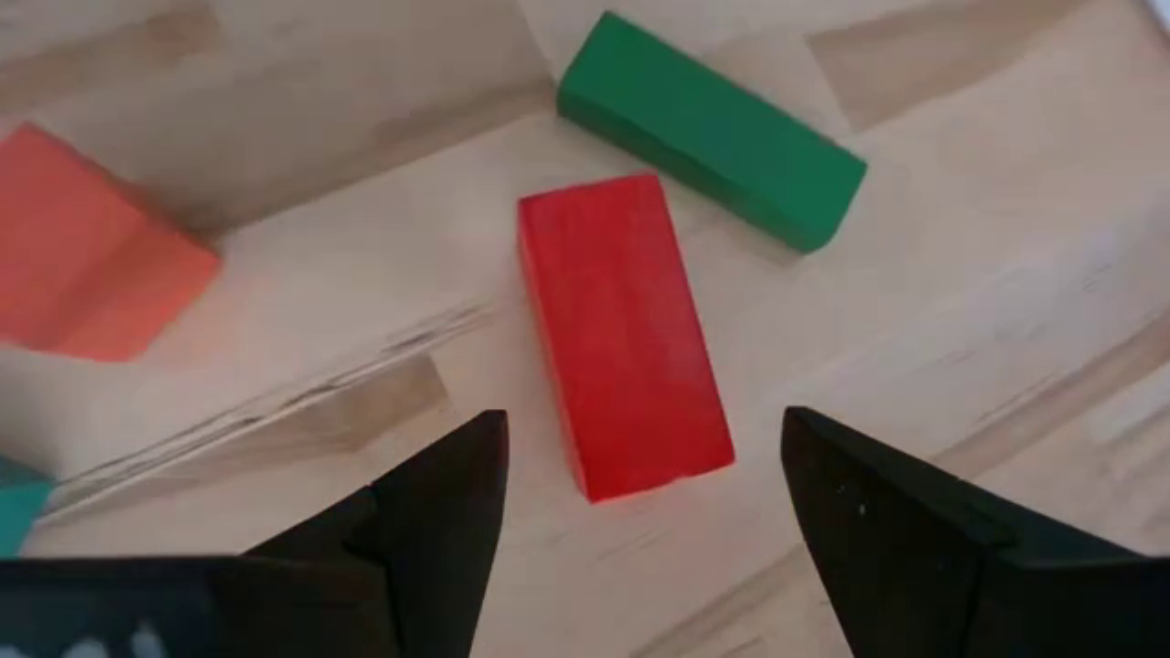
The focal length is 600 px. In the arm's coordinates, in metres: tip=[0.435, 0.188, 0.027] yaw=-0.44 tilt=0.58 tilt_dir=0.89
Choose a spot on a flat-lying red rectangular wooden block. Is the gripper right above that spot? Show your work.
Flat-lying red rectangular wooden block: at (622, 333)
Going straight down, the gripper lands at: (648, 432)
Offset right in the picture ≈ -0.004 m
Offset up in the picture ≈ 0.019 m
Picture right, in the arm's axes = (cos(yaw), sin(yaw)) = (cos(-0.44), sin(-0.44)) = (0.905, -0.426)
Picture up, in the arm's axes = (-sin(yaw), cos(yaw)) = (0.426, 0.905)
Move = offset right × picture right + offset up × picture up = -0.004 × (0.905, -0.426) + 0.019 × (0.426, 0.905) = (0.004, 0.019) m
Target = tip + move = (0.435, 0.188) + (0.004, 0.019) = (0.439, 0.207) m
Distance to move = √(0.004² + 0.019²) = 0.019 m
Lined up (within 0.02 m)? 0.019 < 0.02, so yes
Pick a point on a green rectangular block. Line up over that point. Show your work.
Green rectangular block: at (710, 127)
Going straight down, the gripper lands at: (648, 432)
Offset right in the picture ≈ 0.018 m
Offset up in the picture ≈ 0.070 m
Picture right, in the arm's axes = (cos(yaw), sin(yaw)) = (cos(-0.44), sin(-0.44)) = (0.905, -0.426)
Picture up, in the arm's axes = (-sin(yaw), cos(yaw)) = (0.426, 0.905)
Move = offset right × picture right + offset up × picture up = 0.018 × (0.905, -0.426) + 0.070 × (0.426, 0.905) = (0.046, 0.056) m
Target = tip + move = (0.435, 0.188) + (0.046, 0.056) = (0.481, 0.244) m
Distance to move = √(0.046² + 0.056²) = 0.072 m
Lined up already (within 0.02 m)? 0.072 ≥ 0.02, so no
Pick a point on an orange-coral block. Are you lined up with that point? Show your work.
Orange-coral block: at (83, 247)
Going straight down, the gripper lands at: (648, 432)
Offset right in the picture ≈ -0.099 m
Offset up in the picture ≈ 0.031 m
Picture right, in the arm's axes = (cos(yaw), sin(yaw)) = (cos(-0.44), sin(-0.44)) = (0.905, -0.426)
Picture up, in the arm's axes = (-sin(yaw), cos(yaw)) = (0.426, 0.905)
Move = offset right × picture right + offset up × picture up = -0.099 × (0.905, -0.426) + 0.031 × (0.426, 0.905) = (-0.076, 0.070) m
Target = tip + move = (0.435, 0.188) + (-0.076, 0.070) = (0.359, 0.258) m
Distance to move = √((-0.076)² + 0.070²) = 0.103 m
Lined up (within 0.02 m)? 0.103 ≥ 0.02, so no
